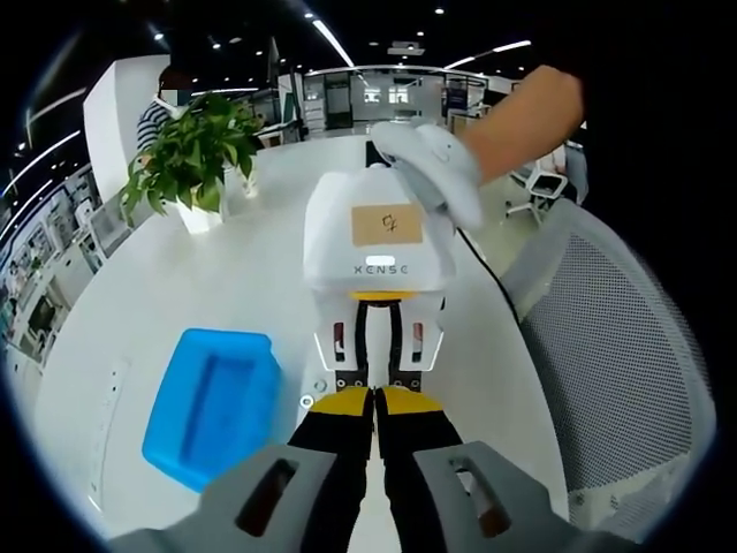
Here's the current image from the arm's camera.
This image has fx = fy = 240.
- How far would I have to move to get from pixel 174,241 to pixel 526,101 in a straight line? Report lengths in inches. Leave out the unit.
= 30.5
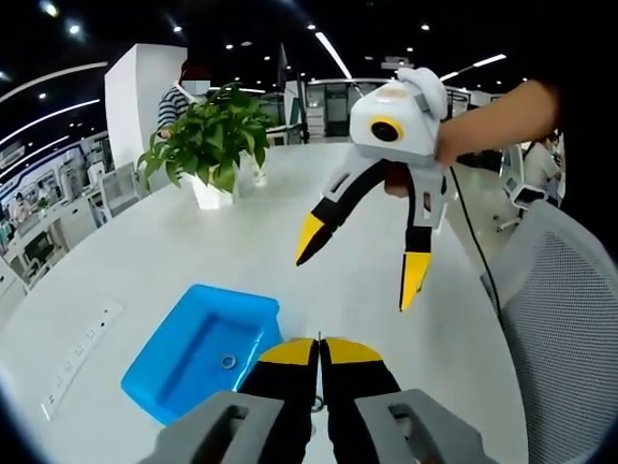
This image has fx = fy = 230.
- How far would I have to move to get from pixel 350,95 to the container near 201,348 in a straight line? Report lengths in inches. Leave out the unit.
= 250.0
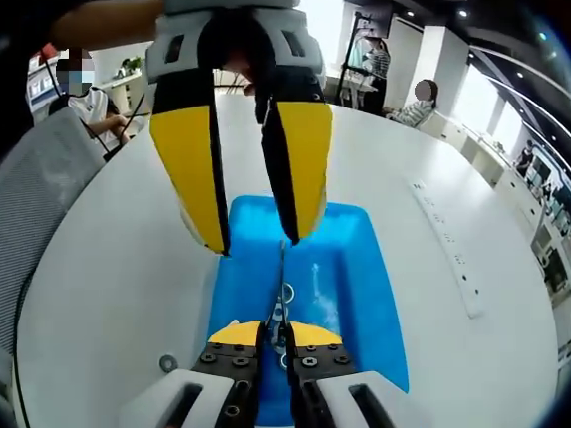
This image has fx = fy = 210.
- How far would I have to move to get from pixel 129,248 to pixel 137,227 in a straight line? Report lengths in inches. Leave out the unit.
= 1.2
